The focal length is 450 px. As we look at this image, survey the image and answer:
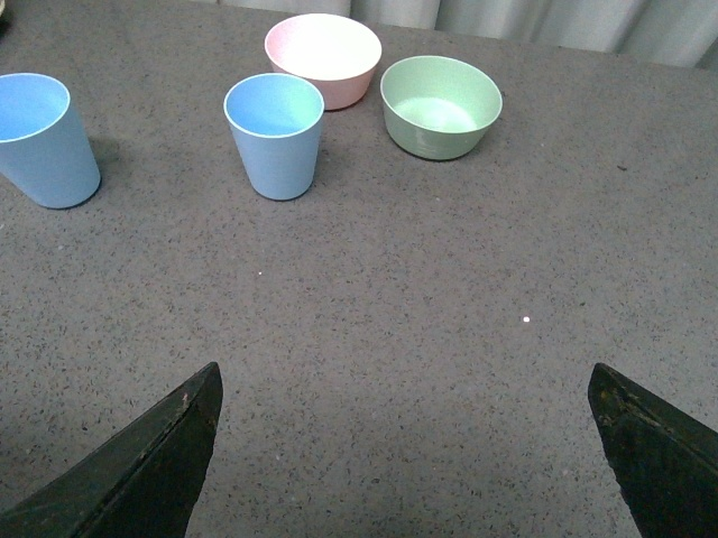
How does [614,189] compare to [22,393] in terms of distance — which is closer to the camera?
[22,393]

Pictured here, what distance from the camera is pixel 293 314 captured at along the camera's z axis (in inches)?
13.20

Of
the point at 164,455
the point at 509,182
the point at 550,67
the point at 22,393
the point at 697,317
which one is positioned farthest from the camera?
the point at 550,67

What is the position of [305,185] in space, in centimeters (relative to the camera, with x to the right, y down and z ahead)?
(-4.7, -7.8, 39.1)

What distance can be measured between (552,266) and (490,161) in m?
0.13

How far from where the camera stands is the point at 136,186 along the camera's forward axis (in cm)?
39.1

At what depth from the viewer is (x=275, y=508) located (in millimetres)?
264

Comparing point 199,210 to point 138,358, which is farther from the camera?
point 199,210

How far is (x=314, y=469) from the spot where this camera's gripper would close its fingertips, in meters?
0.21

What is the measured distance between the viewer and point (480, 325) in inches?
13.55

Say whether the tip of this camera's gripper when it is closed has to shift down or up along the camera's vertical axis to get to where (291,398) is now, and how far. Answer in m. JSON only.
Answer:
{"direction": "down", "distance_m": 0.061}

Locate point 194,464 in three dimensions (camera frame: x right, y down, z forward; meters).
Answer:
(-0.032, 0.037, 0.085)

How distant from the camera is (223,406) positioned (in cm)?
29.4

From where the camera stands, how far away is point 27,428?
10.83 inches

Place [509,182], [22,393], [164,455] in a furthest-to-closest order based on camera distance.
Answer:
[509,182] → [22,393] → [164,455]

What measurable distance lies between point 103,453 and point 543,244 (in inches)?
15.26

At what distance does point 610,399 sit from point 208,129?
0.44 metres

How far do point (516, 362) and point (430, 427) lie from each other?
85 mm

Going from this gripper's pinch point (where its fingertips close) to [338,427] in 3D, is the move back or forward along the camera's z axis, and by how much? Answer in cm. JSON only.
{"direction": "forward", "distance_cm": 19.2}

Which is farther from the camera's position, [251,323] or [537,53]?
[537,53]

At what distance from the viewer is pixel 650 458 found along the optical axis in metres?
0.08

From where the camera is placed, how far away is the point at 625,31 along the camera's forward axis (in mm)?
591

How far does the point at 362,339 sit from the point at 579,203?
0.849 ft

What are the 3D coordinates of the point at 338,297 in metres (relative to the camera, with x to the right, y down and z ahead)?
(-0.017, 0.018, 0.347)

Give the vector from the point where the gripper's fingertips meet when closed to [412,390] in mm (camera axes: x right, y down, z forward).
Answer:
(29, 59, 210)

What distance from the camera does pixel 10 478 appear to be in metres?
0.26

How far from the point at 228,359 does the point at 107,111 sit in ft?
0.99
